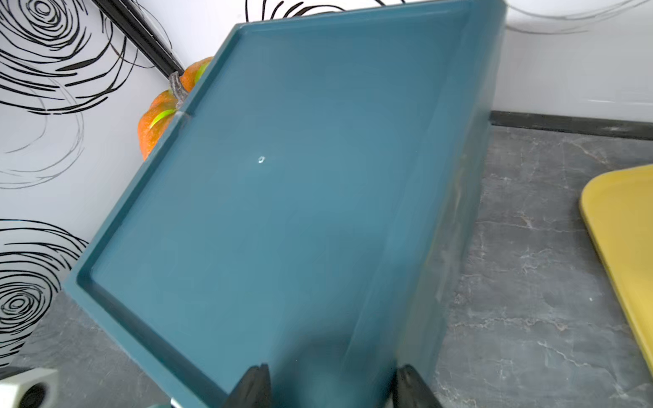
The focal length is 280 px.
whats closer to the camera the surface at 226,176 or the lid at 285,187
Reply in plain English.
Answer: The surface at 226,176 and the lid at 285,187 differ in depth, and the closer of them is the lid at 285,187.
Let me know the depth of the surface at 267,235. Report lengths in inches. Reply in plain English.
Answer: In camera coordinates, the surface at 267,235 has a depth of 5.0 inches.
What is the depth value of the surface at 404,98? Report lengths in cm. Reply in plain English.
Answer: In camera coordinates, the surface at 404,98 has a depth of 13.1 centimeters.
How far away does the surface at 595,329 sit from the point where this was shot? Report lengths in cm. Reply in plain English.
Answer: In camera coordinates, the surface at 595,329 has a depth of 23.4 centimeters.
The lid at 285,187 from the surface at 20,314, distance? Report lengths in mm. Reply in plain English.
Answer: The actual distance between the lid at 285,187 and the surface at 20,314 is close to 753 millimeters.
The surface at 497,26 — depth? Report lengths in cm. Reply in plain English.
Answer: The camera sees the surface at 497,26 at a depth of 13.3 centimeters.
